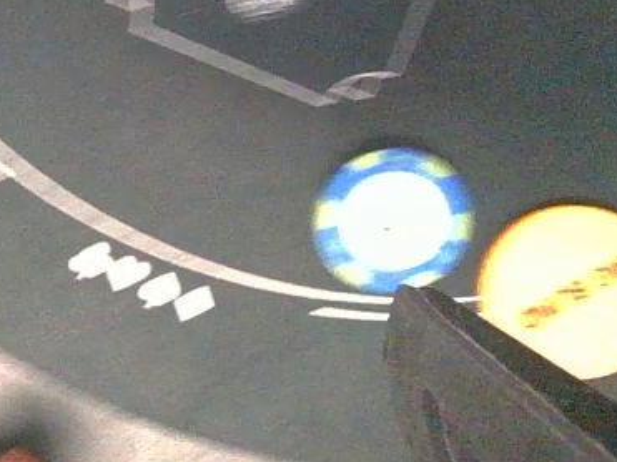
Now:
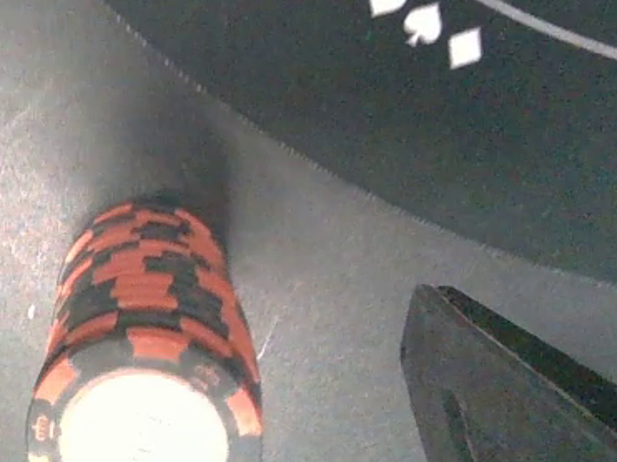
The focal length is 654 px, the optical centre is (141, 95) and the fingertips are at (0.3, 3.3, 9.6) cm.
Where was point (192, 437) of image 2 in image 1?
out of view
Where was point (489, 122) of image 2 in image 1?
[228, 356]
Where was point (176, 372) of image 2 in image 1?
out of view
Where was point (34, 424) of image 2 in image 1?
out of view
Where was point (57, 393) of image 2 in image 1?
out of view
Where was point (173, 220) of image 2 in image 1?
out of view
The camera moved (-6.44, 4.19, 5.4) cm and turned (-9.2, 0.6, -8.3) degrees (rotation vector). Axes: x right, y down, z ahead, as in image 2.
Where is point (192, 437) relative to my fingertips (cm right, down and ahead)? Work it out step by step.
In image 1: out of view, so can't triangulate
Depth ≈ 10.6 cm
Right of the camera = (x - centre x) · depth / focal length = (192 - 141) · 10.6 / 654 = 0.8 cm
Down from the camera = (y - centre y) · depth / focal length = (437 - 95) · 10.6 / 654 = 5.5 cm
Offset = (right, down, depth) - fingertips = (0.8, 5.5, 10.6) - (0.3, 3.3, 9.6) = (0.5, 2.2, 1.0) cm
Would closing now pinch that exact spot? no
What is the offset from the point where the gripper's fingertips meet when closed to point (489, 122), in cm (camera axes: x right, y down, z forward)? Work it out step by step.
In image 1: (228, 356)
Lens distortion: small
With the camera's turn undone = (228, 356) rotated by (9.2, -0.6, 8.3) degrees = (188, 249)
Disparity in x = 188 - 489 = -301 px
Pixels from centre = 188 - 141 = 47 px
Depth = (focal length · move right - pixels from centre · move ahead) / disparity = (654 · (-6.44) - 47 · 5.4) / (-301) = (-4211.76 - 253.8) / (-301) = -4465.56 / (-301) = 14.8 cm
Right of the camera = (x - centre x) · depth / focal length = (489 - 141) · 14.8 / 654 = 7.9 cm
Down from the camera = (y - centre y) · depth / focal length = (122 - 95) · 14.8 / 654 = 0.6 cm
Offset = (right, down, depth) - fingertips = (7.9, 0.6, 14.8) - (0.3, 3.3, 9.6) = (7.6, -2.7, 5.2) cm
Would closing now pinch that exact spot? no
